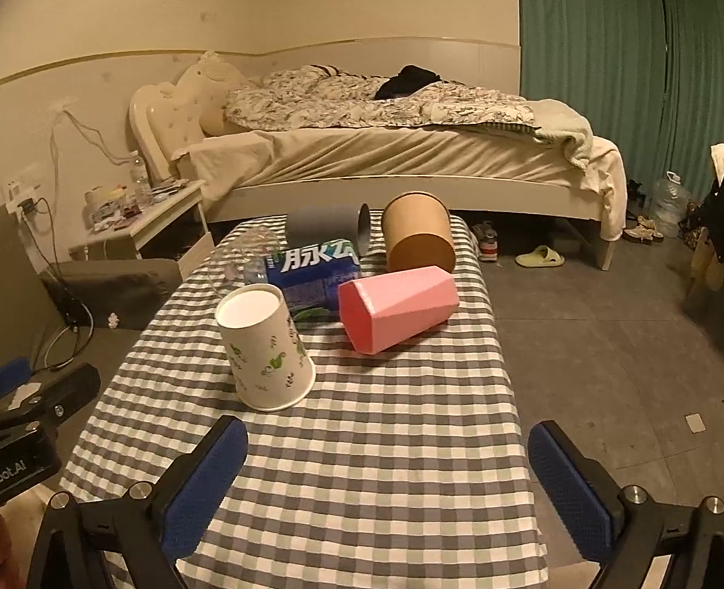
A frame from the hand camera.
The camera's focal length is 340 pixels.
Tell me the distance from the viewpoint to pixel x=278, y=52.
Answer:
7.2 ft
How much farther from the camera is pixel x=582, y=74 than pixel x=475, y=143?
Answer:
2.7 ft
In this image, which is closer: pixel x=634, y=202 or pixel x=135, y=185?
Answer:
pixel x=135, y=185
